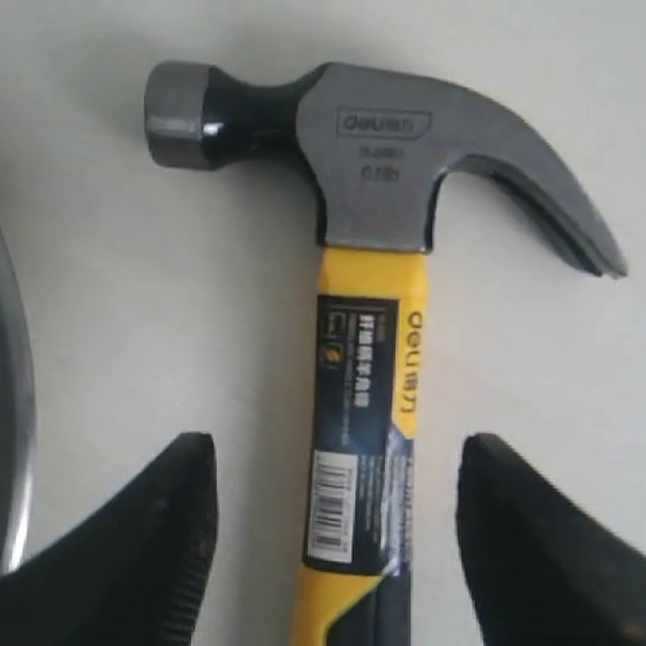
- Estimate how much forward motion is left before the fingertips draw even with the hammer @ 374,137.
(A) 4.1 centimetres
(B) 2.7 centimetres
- A
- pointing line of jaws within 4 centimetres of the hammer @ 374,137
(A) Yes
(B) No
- B
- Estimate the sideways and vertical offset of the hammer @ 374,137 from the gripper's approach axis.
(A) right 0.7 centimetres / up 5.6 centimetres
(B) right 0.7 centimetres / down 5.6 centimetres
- A
